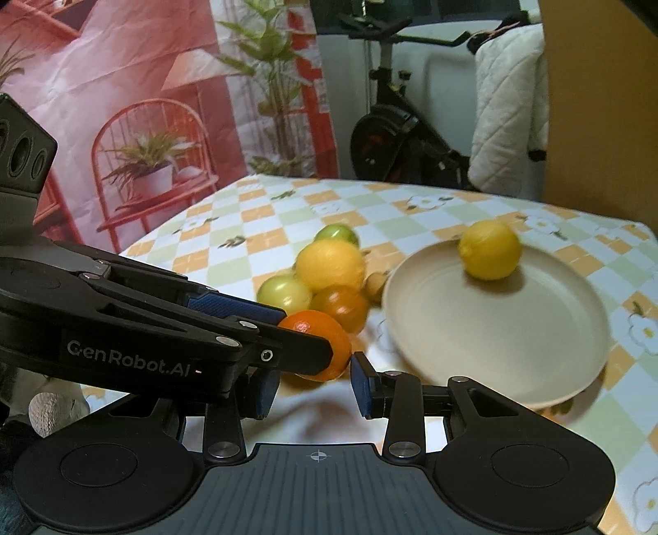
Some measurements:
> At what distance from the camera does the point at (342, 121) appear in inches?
57.9
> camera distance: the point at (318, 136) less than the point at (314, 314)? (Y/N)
N
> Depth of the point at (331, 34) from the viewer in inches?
46.6
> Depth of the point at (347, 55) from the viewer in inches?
50.6
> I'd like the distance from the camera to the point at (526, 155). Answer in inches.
24.5
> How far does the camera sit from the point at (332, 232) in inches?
12.1
